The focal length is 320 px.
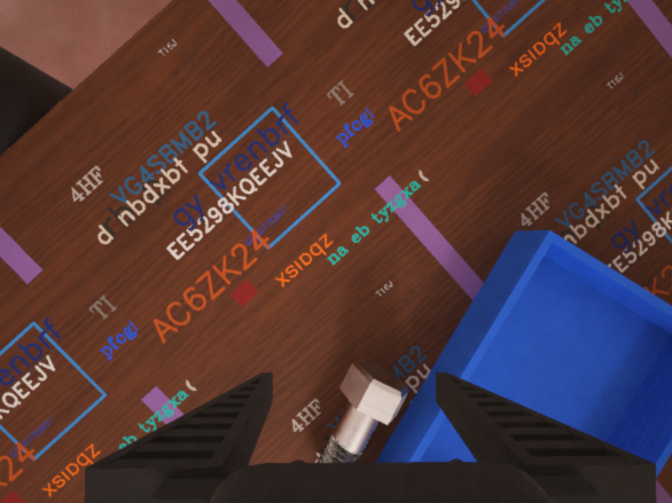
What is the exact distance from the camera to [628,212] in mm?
194

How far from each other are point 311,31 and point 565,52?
0.497 ft

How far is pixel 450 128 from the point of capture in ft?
0.617

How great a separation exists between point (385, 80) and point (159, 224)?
156 mm

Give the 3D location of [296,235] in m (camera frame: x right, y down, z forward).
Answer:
(-0.023, -0.010, 0.188)

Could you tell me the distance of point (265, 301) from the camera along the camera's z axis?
0.621 feet

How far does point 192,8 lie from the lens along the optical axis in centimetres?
18.0

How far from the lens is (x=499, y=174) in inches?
7.50

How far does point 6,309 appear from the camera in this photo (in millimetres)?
184

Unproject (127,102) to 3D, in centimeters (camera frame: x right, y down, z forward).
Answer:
(-11.9, -8.5, 18.1)

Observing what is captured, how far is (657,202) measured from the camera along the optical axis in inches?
7.65

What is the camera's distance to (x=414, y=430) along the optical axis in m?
0.176

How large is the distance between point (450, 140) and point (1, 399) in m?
0.304

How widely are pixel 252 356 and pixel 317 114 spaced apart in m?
0.149
